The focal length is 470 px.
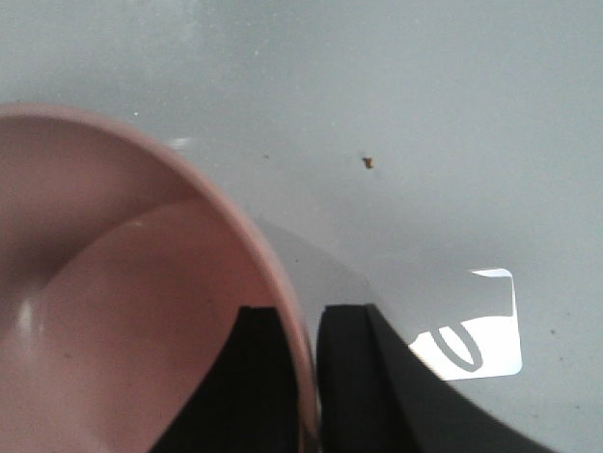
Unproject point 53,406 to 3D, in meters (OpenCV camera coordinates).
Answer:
(-0.083, 0.060, 0.161)

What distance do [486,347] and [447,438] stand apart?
10.3 centimetres

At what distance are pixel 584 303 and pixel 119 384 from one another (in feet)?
0.509

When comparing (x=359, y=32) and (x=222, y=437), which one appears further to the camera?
(x=359, y=32)

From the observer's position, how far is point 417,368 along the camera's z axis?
85 millimetres

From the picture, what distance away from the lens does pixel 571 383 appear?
0.160 meters

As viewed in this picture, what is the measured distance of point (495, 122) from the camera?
155 mm

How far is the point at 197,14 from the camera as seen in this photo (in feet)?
0.523

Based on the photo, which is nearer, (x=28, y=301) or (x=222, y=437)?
(x=222, y=437)

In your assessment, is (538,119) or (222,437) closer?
(222,437)

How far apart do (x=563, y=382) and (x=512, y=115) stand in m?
0.089

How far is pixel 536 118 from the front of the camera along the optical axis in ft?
0.502

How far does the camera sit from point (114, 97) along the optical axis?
0.539 ft

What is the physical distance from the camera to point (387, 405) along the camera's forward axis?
8.0 cm

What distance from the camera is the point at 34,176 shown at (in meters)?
0.135

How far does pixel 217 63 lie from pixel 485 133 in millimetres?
92

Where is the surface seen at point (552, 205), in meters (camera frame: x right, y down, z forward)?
(0.081, -0.007, 0.155)

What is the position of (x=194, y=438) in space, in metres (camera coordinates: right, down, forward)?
(-0.016, 0.031, 0.071)

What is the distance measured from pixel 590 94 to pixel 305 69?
91 mm

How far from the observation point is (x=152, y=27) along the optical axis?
0.161 meters

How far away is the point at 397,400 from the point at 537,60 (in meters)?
0.125
